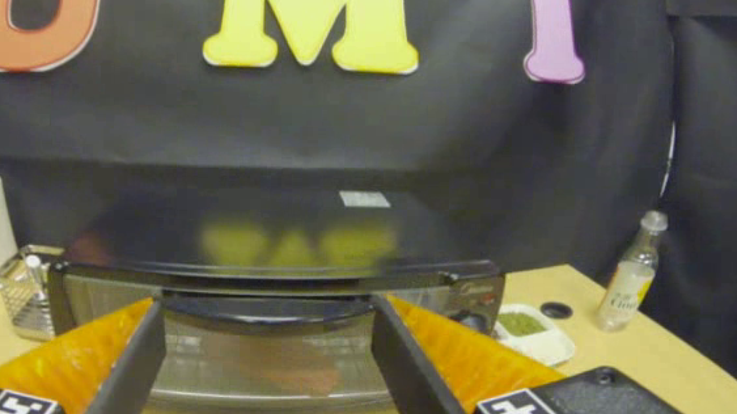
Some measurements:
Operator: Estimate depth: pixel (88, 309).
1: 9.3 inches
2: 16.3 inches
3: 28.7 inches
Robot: 1
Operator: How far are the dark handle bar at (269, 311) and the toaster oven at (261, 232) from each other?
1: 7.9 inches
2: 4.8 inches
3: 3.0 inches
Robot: 2
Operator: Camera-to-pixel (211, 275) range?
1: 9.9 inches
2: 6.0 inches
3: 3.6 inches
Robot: 1
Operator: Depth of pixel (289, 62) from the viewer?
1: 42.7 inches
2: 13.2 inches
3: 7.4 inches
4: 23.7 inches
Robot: 4
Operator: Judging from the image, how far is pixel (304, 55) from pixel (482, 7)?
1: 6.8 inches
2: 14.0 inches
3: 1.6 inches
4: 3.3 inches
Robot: 2
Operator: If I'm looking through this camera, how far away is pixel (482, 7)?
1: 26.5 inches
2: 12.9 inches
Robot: 1
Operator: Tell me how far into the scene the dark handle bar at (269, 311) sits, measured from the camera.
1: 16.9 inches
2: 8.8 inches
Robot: 2
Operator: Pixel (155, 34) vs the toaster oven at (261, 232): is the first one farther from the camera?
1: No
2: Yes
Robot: 2
